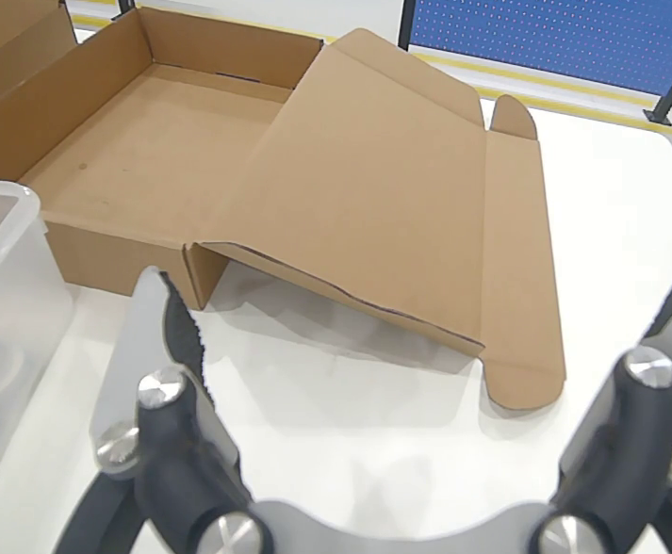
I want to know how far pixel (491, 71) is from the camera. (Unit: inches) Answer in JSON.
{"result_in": 88.1}
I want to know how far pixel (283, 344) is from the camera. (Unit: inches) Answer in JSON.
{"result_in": 12.7}
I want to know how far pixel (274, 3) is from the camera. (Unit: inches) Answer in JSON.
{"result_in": 89.3}
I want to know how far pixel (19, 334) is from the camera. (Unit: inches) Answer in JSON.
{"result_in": 10.7}
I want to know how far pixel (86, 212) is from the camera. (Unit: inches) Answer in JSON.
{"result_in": 15.4}
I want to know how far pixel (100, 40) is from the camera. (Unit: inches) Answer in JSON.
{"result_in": 18.3}
